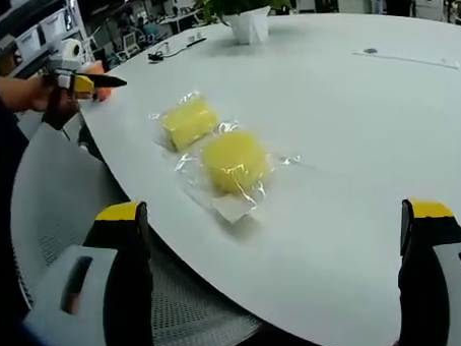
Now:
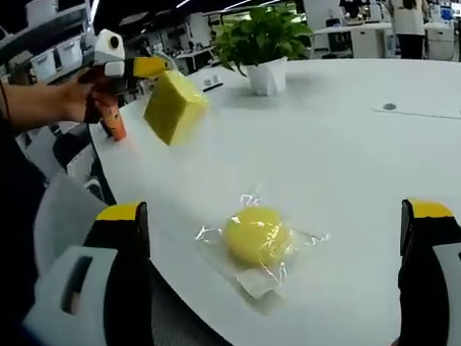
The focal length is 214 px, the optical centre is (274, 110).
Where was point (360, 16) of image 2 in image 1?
out of view
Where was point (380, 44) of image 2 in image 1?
[367, 6]
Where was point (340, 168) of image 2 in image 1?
[319, 99]
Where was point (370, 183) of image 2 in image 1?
[349, 112]
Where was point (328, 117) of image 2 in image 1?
[308, 58]
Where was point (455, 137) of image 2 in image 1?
[436, 79]
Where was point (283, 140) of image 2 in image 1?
[263, 78]
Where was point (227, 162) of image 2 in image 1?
[208, 100]
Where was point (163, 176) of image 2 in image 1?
[146, 121]
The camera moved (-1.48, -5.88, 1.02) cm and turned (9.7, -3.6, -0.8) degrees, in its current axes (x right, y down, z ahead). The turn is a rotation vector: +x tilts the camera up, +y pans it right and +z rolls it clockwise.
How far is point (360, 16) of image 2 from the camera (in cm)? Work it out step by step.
Same point in image 1: out of view, so can't triangulate
Depth ≈ 371.2 cm
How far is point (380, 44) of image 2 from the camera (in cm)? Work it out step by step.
Same point in image 1: (367, 6)
Lens distortion: too large to triangulate
Depth ≈ 287.9 cm
